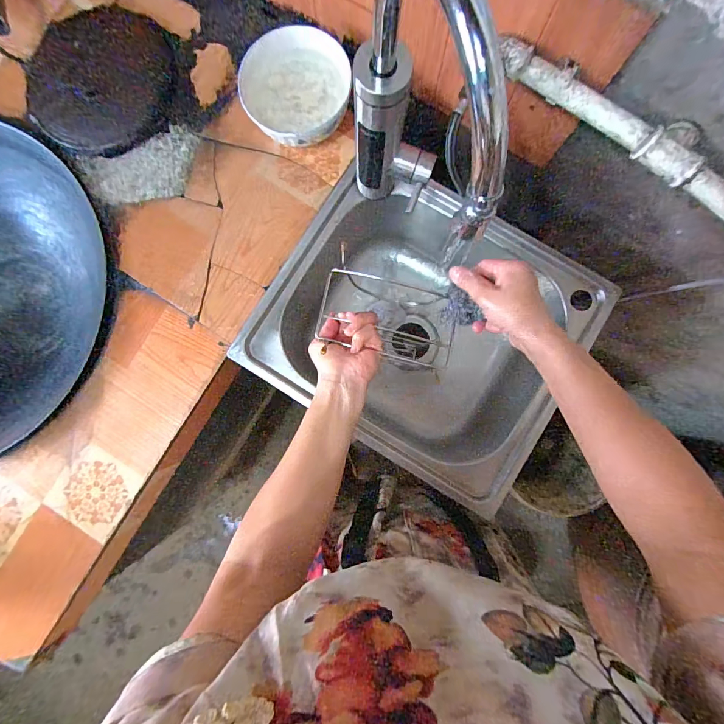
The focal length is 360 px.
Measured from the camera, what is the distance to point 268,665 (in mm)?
213

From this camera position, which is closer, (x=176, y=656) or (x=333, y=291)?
(x=176, y=656)

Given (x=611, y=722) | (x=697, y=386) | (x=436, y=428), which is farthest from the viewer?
(x=697, y=386)

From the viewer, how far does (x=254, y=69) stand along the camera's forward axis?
49.5cm

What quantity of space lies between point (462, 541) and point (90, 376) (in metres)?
0.579

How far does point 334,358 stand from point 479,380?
342mm

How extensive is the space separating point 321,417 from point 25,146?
2.157ft

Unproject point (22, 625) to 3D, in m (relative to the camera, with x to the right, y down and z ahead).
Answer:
(-0.504, 0.392, 0.540)

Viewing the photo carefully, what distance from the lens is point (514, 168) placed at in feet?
1.723

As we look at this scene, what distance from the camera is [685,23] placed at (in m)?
0.320

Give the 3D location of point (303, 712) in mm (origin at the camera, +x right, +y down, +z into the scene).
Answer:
(-30, 180, 187)

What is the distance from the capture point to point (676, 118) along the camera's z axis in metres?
0.383

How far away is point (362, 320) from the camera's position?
1.470 ft

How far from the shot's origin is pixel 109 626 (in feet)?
4.075

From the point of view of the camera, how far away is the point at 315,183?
548 mm

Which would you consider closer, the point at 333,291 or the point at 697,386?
the point at 333,291

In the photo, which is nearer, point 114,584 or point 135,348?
point 135,348

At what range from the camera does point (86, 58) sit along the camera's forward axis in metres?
0.556

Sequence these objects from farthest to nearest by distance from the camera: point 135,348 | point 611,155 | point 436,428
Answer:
point 436,428, point 135,348, point 611,155

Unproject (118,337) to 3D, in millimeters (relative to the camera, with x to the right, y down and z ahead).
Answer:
(-367, -36, 549)

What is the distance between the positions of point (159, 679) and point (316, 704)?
99mm

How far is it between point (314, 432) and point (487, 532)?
285mm

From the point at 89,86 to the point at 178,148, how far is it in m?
0.164
